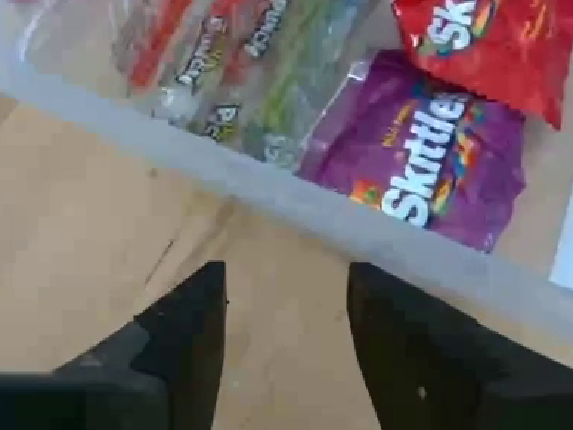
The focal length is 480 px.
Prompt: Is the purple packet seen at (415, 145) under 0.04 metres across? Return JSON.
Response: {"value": false}

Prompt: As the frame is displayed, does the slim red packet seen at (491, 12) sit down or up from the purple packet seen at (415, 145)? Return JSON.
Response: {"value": "up"}

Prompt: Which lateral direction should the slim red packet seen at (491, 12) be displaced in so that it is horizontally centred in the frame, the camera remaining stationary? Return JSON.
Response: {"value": "left"}

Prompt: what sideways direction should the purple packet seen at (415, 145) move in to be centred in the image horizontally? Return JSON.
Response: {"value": "left"}

